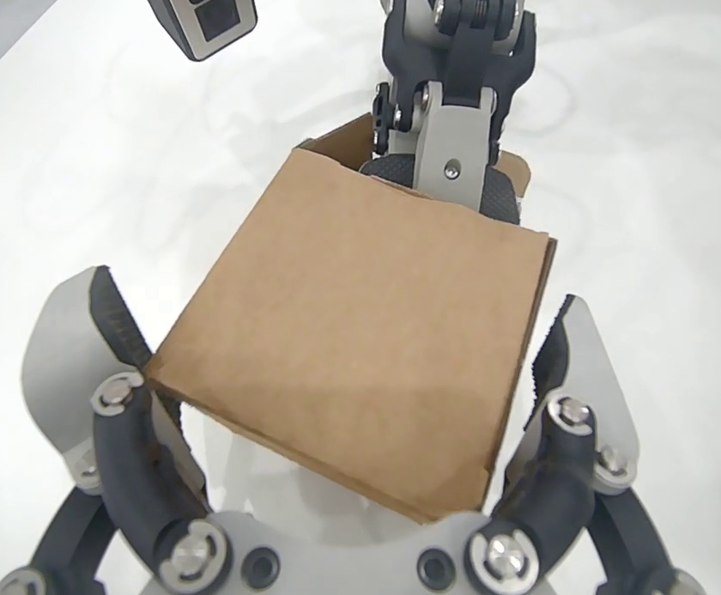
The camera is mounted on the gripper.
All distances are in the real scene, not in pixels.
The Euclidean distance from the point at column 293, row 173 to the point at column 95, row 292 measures 65 millimeters.
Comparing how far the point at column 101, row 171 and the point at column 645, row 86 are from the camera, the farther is the point at column 645, row 86.
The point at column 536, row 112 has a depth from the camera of 251 millimeters.
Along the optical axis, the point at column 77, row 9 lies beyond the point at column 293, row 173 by 174 millimeters.
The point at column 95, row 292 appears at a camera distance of 98 millimeters.
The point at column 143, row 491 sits 69 millimeters from the camera.
